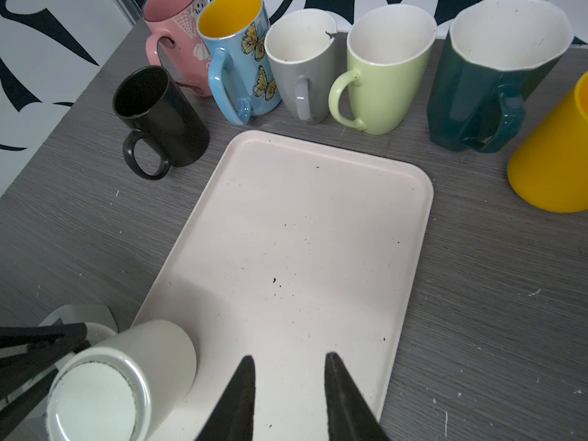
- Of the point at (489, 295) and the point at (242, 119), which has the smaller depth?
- The point at (489, 295).
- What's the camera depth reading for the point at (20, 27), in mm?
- 452 millimetres.
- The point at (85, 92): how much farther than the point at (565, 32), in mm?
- 315 millimetres.
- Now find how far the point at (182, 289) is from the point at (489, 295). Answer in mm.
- 325 millimetres.
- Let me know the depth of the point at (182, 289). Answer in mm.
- 298 millimetres.
